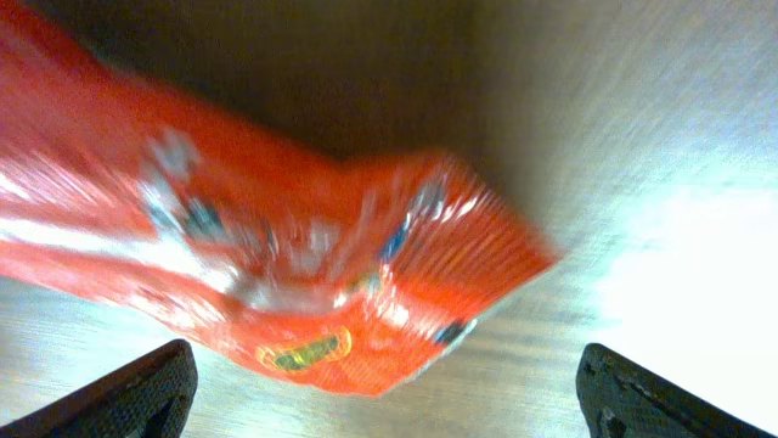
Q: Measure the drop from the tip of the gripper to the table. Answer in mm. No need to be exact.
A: 33 mm.
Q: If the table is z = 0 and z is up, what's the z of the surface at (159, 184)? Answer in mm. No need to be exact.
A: 27 mm.
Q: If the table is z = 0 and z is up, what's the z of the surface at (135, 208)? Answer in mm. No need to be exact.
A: 29 mm.
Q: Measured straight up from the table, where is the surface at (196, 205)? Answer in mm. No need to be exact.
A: 26 mm.
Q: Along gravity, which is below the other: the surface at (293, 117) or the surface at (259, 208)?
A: The surface at (293, 117).
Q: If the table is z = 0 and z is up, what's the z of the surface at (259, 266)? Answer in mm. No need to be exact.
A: 25 mm.
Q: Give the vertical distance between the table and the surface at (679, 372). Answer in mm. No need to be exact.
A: 0 mm.
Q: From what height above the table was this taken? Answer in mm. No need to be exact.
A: 97 mm.
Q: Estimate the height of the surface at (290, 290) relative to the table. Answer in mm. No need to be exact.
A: 24 mm.
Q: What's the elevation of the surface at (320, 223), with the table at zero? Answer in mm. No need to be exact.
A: 20 mm.
